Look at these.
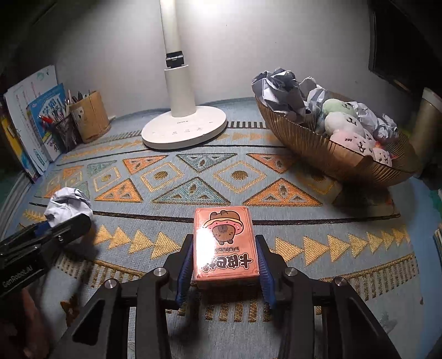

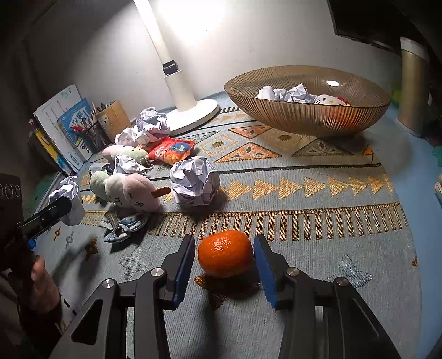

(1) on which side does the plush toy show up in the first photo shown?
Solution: right
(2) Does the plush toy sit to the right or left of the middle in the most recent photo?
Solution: left
